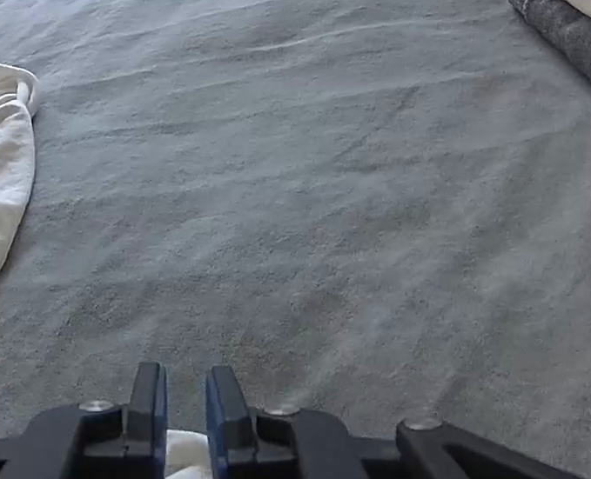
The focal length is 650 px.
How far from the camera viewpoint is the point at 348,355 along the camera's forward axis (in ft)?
0.70

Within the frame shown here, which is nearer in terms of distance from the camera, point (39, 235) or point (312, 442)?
point (312, 442)

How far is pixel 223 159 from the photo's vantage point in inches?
11.98

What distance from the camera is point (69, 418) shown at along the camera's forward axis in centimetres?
9.1

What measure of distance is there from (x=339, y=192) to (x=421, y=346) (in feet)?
0.28

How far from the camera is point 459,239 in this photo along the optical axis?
0.800 feet

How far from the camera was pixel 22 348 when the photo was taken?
0.771 ft

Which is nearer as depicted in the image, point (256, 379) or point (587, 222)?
point (256, 379)

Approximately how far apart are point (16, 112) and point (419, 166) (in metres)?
0.23

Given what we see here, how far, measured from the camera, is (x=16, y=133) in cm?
33.1

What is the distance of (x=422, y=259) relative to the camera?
0.24 metres

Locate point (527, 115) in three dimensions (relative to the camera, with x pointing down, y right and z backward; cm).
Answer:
(-5.8, 11.3, -29.4)

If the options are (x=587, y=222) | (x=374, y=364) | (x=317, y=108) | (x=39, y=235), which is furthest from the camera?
(x=317, y=108)

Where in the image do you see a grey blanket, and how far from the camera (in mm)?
(304,10), 401 mm

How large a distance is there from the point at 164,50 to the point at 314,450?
0.36m

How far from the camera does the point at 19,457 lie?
0.08 meters

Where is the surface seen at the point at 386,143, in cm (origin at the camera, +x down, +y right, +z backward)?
(-4.4, 4.3, -29.4)

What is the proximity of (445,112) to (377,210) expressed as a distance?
0.07m
